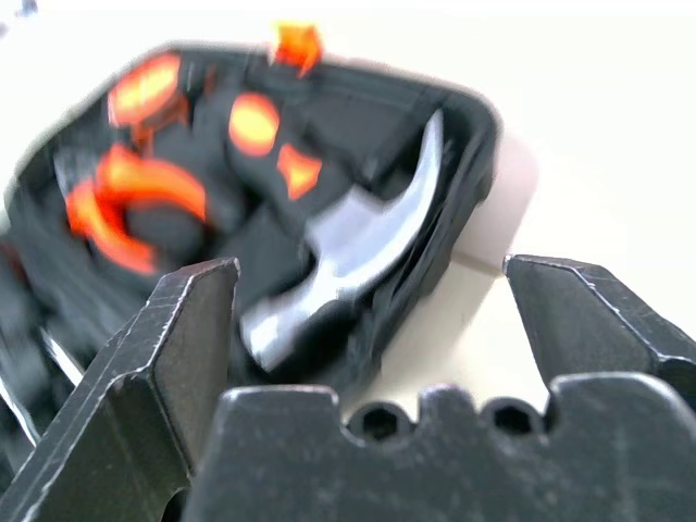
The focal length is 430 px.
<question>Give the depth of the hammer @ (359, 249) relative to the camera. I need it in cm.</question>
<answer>15.3</answer>
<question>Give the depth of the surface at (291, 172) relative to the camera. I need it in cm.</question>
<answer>18.0</answer>
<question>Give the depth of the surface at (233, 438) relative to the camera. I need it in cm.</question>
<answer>4.6</answer>
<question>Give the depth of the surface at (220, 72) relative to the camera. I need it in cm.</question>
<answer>22.8</answer>
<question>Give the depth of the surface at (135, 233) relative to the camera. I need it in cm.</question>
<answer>19.7</answer>
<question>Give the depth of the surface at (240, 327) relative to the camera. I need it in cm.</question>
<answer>15.6</answer>
